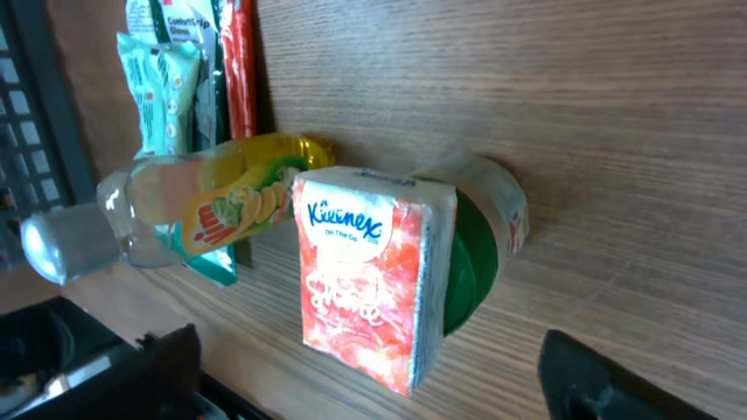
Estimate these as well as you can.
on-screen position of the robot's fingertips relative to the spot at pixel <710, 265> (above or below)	below
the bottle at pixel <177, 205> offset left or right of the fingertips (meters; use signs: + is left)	0.094
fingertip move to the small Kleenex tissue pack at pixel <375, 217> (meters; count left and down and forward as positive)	(-0.002, -0.019, 0.035)
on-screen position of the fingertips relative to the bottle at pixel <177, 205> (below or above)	below
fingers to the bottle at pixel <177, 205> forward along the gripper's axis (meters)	0.096
